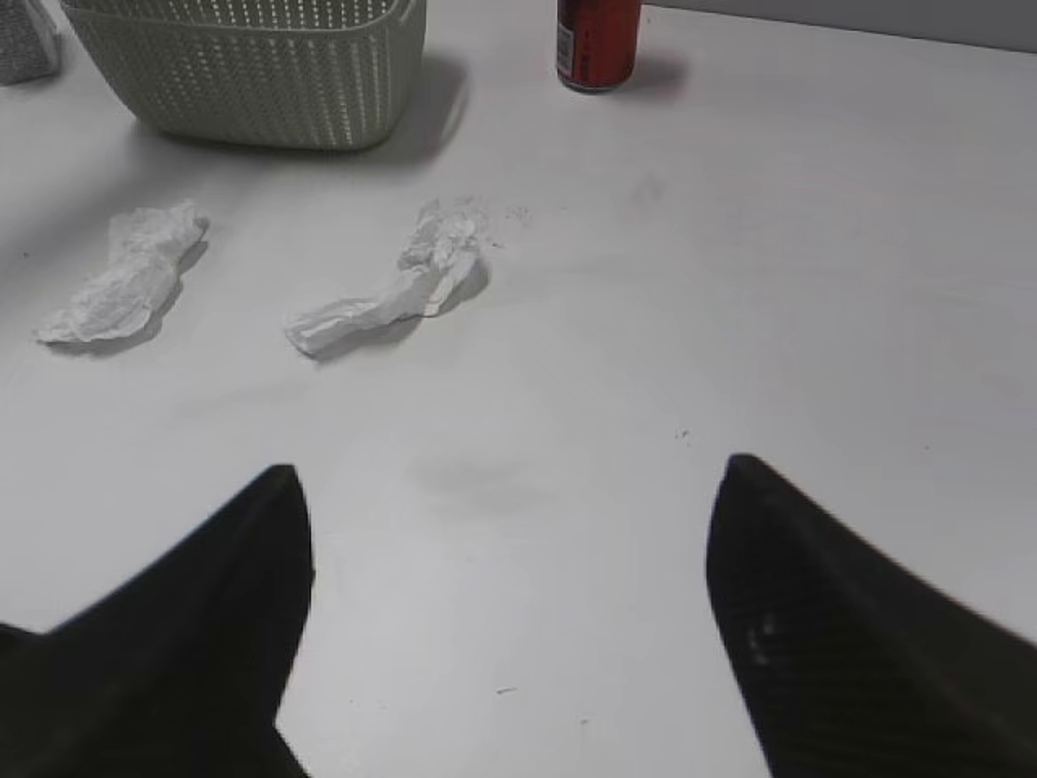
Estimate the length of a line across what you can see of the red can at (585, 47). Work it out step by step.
Actual size ≈ 5.4 cm
Opposite edges: (556, 47), (635, 47)
Size in the image = 635 - 556 = 79 px
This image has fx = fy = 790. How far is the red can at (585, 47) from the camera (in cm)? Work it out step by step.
Distance = focal length × actual size / size in the image = 790 × 5.4 / 79 = 54.0 cm
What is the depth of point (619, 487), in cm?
36.4
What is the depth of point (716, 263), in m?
0.46
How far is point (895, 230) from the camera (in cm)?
47.3
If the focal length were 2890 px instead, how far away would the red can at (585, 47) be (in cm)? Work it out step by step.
Distance = focal length × actual size / size in the image = 2890 × 5.4 / 79 = 197.5 cm
